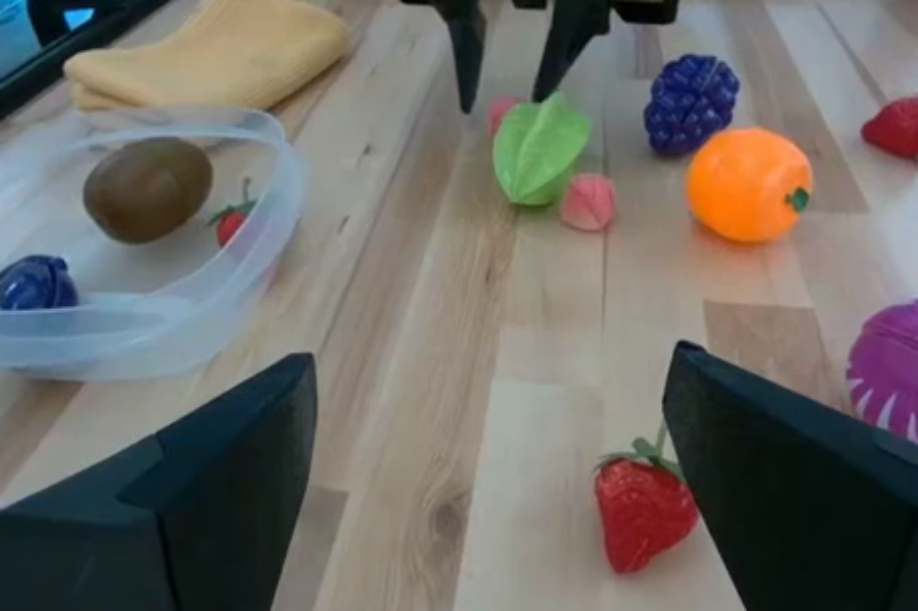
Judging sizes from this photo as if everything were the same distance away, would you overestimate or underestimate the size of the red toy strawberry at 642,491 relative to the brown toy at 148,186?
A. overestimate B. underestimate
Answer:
A
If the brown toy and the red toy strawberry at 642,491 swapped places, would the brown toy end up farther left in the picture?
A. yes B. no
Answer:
B
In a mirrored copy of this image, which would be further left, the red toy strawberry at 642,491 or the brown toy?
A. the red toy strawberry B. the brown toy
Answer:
A
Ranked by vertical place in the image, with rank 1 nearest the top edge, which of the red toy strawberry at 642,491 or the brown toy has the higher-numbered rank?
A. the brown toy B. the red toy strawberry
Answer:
B
